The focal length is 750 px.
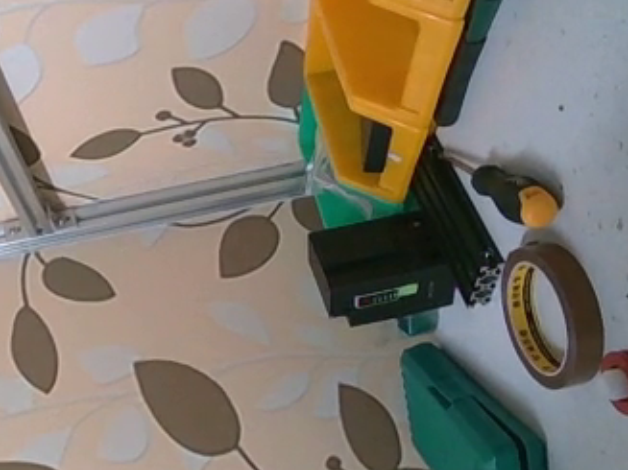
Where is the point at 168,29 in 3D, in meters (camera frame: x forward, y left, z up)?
(0.704, 0.139, 0.194)

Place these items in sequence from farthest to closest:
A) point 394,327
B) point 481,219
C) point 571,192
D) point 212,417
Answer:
point 394,327, point 212,417, point 481,219, point 571,192

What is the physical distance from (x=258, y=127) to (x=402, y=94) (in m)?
0.287

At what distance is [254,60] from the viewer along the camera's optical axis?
0.775 m

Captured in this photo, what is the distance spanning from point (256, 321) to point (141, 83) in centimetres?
30.7

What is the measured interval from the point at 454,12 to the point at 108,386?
555mm

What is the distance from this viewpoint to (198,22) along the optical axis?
27.81 inches

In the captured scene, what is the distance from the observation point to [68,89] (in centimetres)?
73.0

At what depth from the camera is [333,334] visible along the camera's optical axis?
881mm

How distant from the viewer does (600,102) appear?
0.448 m

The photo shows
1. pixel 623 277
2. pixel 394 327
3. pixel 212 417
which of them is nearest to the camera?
pixel 623 277

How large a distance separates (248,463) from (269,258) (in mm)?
253

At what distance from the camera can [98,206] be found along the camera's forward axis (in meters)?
0.913

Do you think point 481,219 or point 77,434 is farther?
point 77,434

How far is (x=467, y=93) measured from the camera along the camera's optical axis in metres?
0.612

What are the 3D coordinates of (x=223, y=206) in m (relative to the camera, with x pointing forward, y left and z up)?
(0.944, 0.116, 0.036)

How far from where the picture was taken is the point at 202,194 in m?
0.933

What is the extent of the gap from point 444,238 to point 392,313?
0.310ft

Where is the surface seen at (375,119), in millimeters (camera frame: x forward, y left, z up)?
(650, -50, 97)

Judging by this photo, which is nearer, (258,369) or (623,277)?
(623,277)

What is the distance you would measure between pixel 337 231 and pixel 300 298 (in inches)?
7.63

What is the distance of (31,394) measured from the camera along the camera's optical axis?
0.825 meters

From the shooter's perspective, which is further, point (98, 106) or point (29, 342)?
point (29, 342)
